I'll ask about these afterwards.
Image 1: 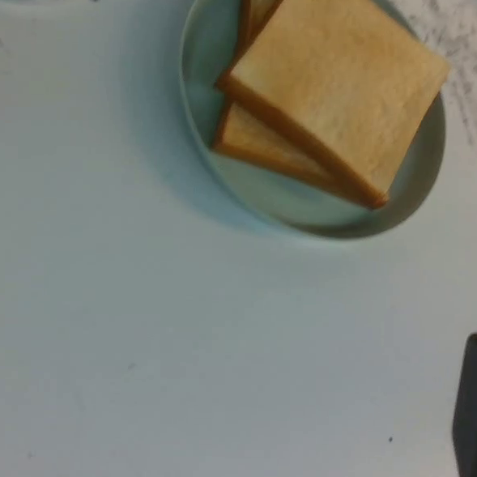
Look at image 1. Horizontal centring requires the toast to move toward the left.
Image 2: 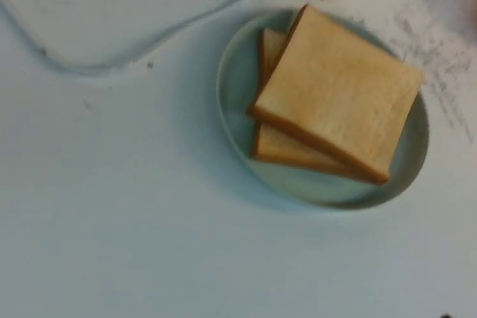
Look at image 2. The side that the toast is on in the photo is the right.
